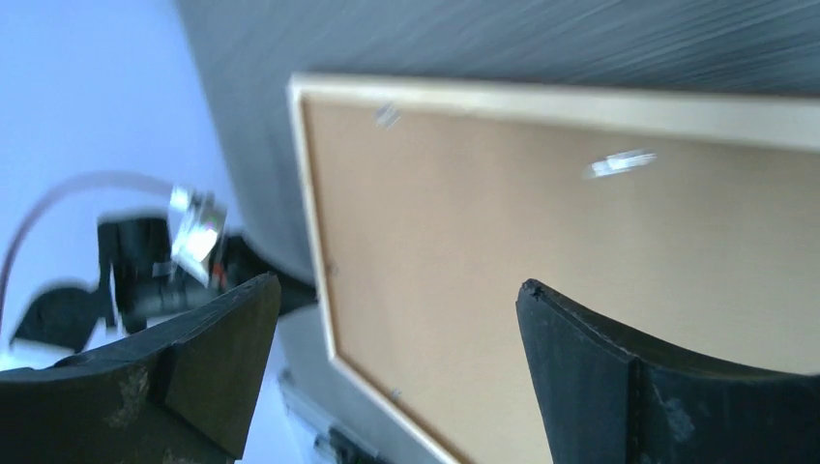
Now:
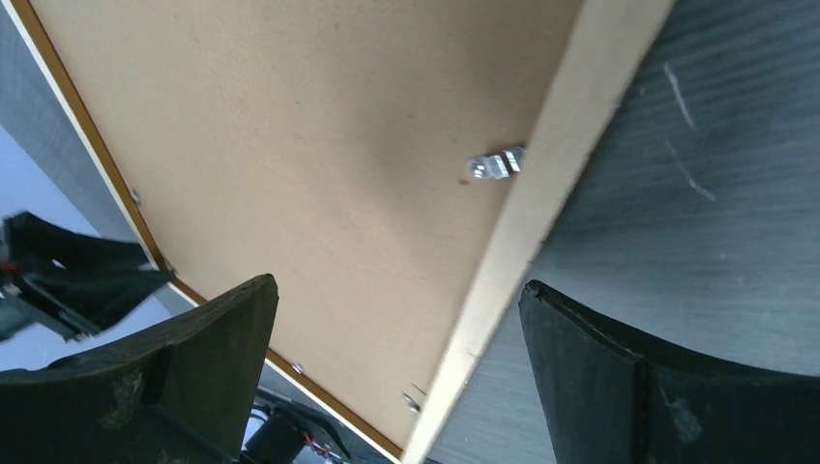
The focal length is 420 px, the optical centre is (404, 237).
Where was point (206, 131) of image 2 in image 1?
[465, 234]
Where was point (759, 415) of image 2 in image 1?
on the gripper
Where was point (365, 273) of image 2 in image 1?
hidden
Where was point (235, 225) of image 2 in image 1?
[436, 303]
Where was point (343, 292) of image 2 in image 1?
[530, 393]
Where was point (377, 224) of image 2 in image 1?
hidden
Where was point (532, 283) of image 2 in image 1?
on the gripper
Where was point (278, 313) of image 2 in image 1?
[427, 382]
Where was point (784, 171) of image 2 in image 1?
out of view
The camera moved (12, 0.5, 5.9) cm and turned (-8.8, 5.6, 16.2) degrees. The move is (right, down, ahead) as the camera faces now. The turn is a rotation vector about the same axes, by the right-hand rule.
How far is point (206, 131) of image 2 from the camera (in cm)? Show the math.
Match in image 1: (465, 234)
Lens distortion: small
Corrected for the turn = (465, 234) rotated by (8.8, -5.6, -16.2) degrees = (412, 159)
Parallax in x = 412 − 206 = 206 px
Pixels from centre = 412 − 404 = 8 px
Depth = (focal length × move right − pixels from centre × move ahead) ÷ parallax = (420 × 12 − 8 × 5.9) ÷ 206 = (5040 − 47.2) ÷ 206 = 4992.8 ÷ 206 = 24.2 cm
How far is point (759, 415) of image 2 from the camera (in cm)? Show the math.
Match in image 1: it moves with the camera, so can't triangulate
Depth ≈ 5.0 cm
